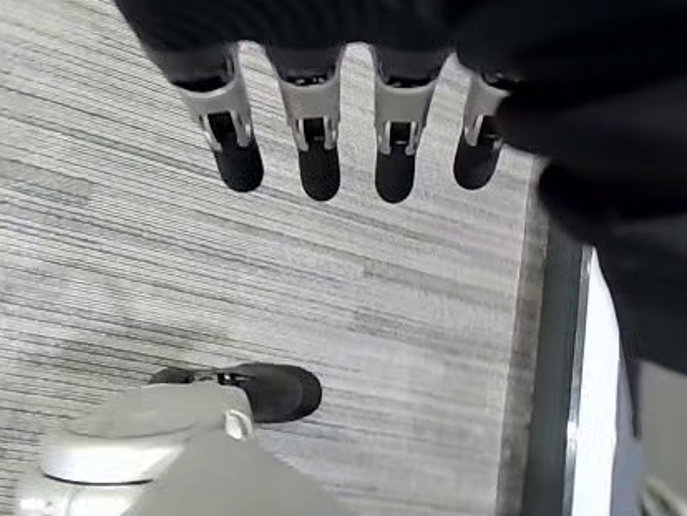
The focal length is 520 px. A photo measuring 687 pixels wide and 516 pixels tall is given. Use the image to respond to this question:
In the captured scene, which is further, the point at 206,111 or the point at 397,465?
the point at 397,465

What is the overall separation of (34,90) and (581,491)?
0.740 m

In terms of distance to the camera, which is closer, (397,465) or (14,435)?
(14,435)

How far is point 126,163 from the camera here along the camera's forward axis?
63.0cm

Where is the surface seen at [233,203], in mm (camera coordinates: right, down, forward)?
(-131, -64, 652)

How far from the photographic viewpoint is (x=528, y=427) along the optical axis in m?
0.690

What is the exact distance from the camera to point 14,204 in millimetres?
592

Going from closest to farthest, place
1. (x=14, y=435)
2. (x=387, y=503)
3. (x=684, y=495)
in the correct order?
(x=684, y=495), (x=14, y=435), (x=387, y=503)

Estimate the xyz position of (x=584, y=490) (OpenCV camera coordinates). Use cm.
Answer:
(26.4, 25.5, 53.1)

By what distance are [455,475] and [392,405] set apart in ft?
0.420

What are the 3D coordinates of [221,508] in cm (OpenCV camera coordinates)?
(-3.6, 7.4, 15.2)

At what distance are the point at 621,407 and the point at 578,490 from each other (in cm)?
10.9

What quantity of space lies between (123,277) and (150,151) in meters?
0.150

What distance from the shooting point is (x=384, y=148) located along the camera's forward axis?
0.535 ft

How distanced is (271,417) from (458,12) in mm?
557

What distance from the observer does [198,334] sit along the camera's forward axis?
0.610 m

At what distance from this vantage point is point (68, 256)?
59.4 centimetres

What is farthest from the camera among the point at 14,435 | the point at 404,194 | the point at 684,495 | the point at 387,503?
the point at 387,503

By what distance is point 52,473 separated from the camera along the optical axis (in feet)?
0.845

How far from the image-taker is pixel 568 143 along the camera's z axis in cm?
6.1

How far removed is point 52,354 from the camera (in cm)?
56.9

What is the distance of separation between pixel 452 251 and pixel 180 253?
0.350 m
